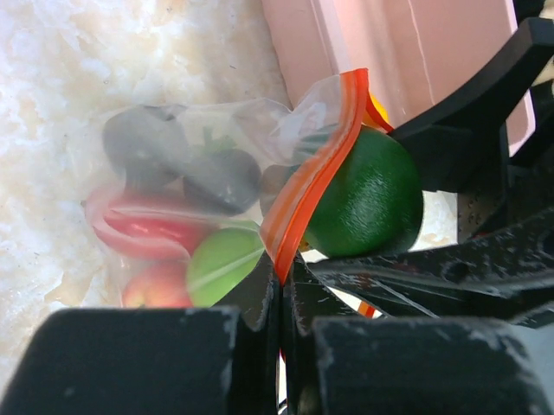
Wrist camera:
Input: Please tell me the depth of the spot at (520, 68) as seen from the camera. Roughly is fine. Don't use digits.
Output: one hundred thirty-nine millimetres
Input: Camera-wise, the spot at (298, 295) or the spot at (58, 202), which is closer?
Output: the spot at (298, 295)
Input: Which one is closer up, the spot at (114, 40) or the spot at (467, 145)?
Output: the spot at (467, 145)
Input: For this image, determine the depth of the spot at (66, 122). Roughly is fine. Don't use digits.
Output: three hundred eleven millimetres
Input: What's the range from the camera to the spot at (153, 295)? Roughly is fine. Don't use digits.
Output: three hundred thirty-six millimetres
